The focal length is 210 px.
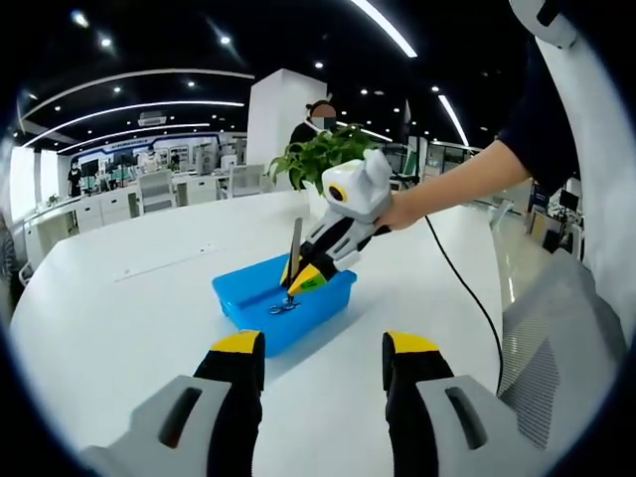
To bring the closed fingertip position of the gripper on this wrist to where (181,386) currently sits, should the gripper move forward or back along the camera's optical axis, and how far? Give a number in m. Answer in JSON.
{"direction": "back", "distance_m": 0.072}

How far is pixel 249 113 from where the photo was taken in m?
3.327

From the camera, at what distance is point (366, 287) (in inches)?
13.84

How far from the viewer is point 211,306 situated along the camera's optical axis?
271mm

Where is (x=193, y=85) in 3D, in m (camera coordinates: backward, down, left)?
(-2.863, -3.204, 2.691)

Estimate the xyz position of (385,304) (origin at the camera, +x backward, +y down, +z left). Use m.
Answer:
(-0.307, 0.102, -0.098)

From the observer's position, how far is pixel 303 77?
284.5 centimetres

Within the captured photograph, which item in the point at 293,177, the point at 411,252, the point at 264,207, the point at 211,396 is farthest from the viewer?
the point at 264,207

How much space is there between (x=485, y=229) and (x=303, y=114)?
10.928 ft

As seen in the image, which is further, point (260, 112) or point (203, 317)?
point (260, 112)

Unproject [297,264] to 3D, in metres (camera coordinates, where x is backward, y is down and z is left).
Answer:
(-0.262, 0.032, 0.031)

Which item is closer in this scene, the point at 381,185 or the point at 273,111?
the point at 381,185

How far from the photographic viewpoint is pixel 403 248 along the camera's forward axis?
1.701ft

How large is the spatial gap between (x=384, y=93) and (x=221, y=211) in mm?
4285

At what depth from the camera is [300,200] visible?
3.450ft

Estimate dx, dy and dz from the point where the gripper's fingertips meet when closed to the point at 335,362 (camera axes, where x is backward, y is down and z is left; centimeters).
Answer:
(-8.9, 7.8, -1.1)

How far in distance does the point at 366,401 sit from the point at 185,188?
2.821 metres

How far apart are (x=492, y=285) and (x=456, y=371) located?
10.99 inches

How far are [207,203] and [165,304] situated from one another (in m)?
0.812

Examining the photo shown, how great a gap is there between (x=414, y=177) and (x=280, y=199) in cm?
141.5

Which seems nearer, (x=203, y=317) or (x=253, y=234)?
(x=203, y=317)

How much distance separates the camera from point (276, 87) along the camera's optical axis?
8.961 ft

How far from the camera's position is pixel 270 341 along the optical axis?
0.196 metres

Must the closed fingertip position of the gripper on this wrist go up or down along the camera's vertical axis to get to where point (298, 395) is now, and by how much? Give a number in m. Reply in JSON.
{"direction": "down", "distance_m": 0.092}

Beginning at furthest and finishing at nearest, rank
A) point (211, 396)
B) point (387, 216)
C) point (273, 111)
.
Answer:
point (273, 111), point (387, 216), point (211, 396)

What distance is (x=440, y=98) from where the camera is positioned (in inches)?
115.87

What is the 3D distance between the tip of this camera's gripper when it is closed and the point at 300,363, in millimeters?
118
